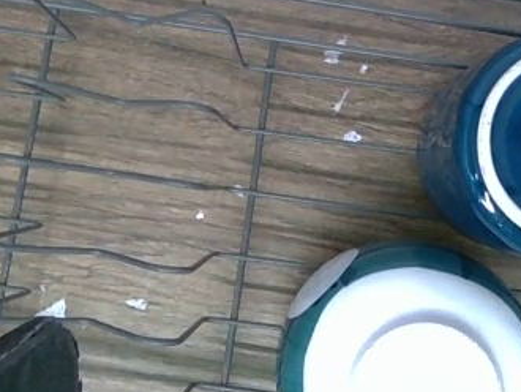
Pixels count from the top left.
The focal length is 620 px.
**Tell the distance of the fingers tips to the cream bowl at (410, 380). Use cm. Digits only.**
14.2

